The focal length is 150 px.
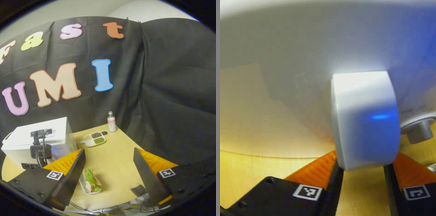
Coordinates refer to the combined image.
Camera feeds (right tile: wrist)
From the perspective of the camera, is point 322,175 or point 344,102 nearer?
point 344,102

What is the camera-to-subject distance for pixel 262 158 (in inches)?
9.32

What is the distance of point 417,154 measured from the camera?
226 mm

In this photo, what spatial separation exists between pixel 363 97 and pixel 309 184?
0.071 meters

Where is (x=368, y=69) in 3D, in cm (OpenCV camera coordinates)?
(1.7, -1.8, 5.8)

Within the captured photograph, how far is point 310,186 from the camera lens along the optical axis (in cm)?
7.7

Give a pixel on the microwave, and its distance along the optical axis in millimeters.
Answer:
[300, 53], 52 millimeters

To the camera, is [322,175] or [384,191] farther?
[384,191]

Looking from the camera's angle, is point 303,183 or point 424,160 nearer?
point 303,183

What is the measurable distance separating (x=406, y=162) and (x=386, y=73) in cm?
8.4

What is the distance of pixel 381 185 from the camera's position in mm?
201

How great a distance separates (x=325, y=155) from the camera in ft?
0.426

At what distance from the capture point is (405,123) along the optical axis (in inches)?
4.32

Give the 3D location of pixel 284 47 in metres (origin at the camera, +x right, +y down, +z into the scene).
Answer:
(-0.017, -0.024, 0.049)

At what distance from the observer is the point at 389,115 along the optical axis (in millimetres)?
59

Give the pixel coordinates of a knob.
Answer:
(419, 129)

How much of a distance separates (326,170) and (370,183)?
150 mm

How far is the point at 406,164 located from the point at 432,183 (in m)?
0.034

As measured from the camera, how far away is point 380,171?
8.37 inches
